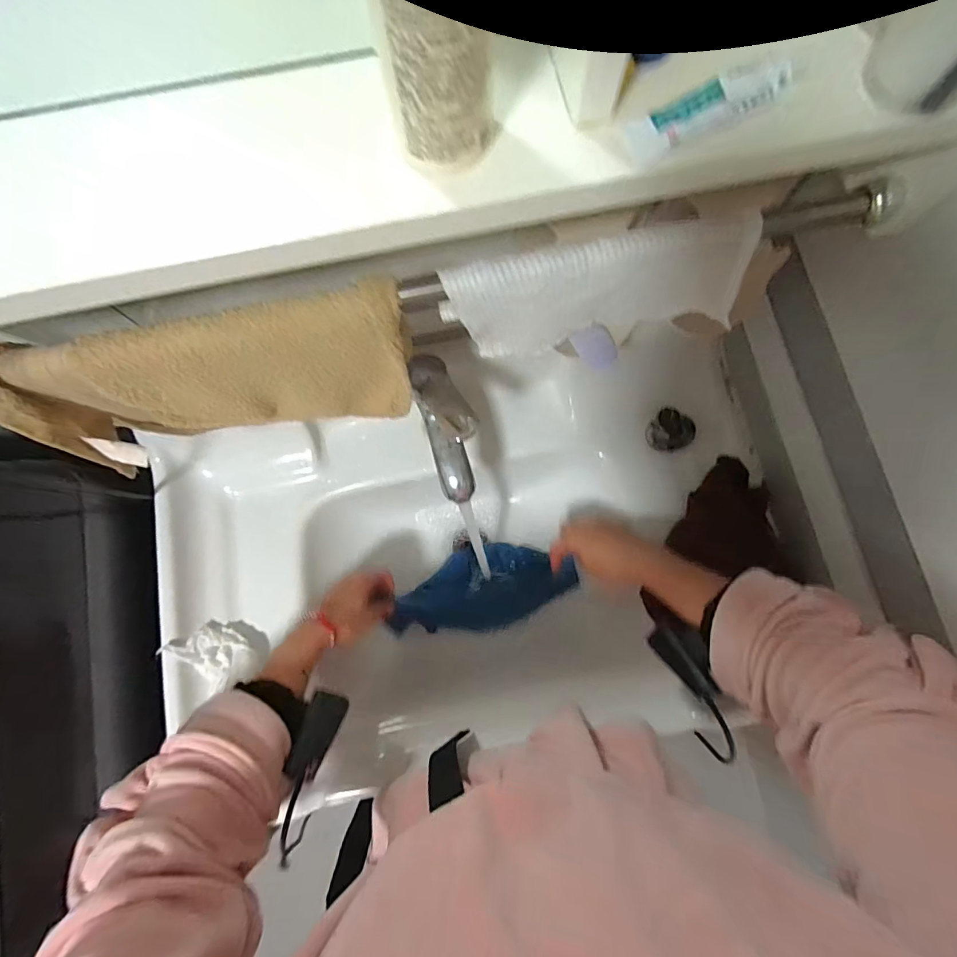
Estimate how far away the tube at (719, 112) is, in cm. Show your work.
Endpoints: (625, 144), (792, 67)
Real size ~ 8.7 cm
Apparent size = sqrt((792 - 625)**2 + (144 - 67)**2) = 184 px
Focal length ~ 450 px
Distance from the camera = focal length * real size / apparent size = 450 * 8.7 / 184 = 21.3 cm
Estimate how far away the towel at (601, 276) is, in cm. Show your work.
Endpoints: (440, 282), (761, 237)
Real size ~ 23.5 cm
Apparent size = sqrt((761 - 440)**2 + (282 - 237)**2) = 324 px
Distance from the camera = focal length * real size / apparent size = 450 * 23.5 / 324 = 32.6 cm
